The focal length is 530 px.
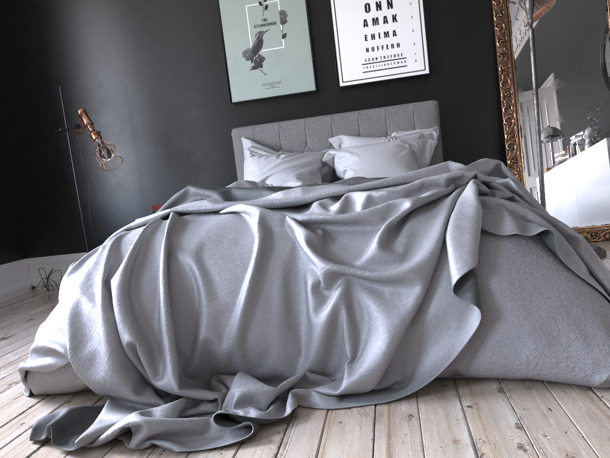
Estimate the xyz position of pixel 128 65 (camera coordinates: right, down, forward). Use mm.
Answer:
(-1626, -1608, 4878)

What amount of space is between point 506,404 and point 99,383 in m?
1.40

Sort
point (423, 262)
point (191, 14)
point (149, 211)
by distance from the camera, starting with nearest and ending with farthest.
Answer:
point (423, 262) < point (191, 14) < point (149, 211)

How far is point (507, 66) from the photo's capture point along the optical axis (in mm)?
4279

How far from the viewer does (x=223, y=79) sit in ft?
15.6

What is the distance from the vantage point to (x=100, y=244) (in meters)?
5.16

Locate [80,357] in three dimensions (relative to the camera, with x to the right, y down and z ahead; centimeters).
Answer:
(-84, 44, 197)

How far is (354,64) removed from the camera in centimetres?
453

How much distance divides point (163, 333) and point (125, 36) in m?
3.82

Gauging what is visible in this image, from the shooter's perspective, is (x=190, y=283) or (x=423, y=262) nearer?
(x=423, y=262)

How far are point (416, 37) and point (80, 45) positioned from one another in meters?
3.07

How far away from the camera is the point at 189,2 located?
4.72 metres

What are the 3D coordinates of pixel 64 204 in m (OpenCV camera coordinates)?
(-2.35, -0.34, 5.16)

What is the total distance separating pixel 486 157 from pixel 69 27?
13.0 ft

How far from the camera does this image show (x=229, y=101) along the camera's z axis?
478cm

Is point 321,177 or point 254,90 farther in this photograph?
point 254,90

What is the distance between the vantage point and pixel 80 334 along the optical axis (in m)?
2.02

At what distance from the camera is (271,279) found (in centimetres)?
202

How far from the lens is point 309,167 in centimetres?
412

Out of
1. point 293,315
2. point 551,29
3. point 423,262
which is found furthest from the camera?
point 551,29

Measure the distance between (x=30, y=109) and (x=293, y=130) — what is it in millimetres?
2620

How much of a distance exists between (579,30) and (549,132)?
827 millimetres

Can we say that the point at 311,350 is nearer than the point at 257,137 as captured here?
Yes
